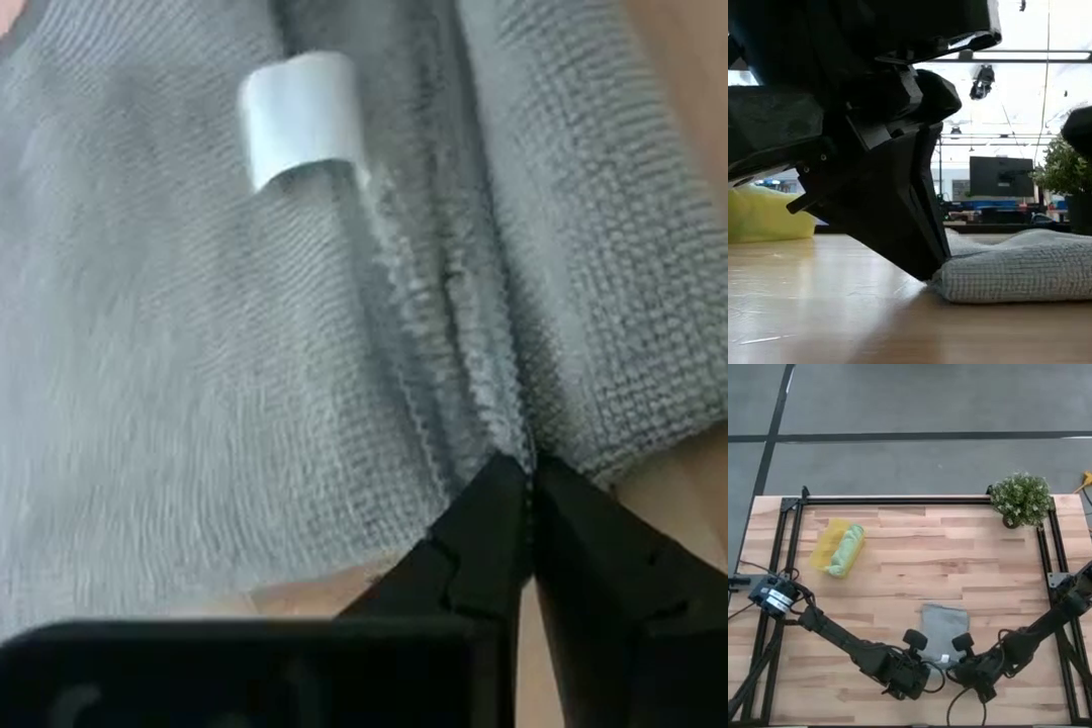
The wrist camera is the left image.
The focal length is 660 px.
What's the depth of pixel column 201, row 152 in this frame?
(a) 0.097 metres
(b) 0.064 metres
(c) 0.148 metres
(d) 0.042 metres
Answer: c
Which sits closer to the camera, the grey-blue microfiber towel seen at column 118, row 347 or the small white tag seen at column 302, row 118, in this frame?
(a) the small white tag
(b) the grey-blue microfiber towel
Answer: a
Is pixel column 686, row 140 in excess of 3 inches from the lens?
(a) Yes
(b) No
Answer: a
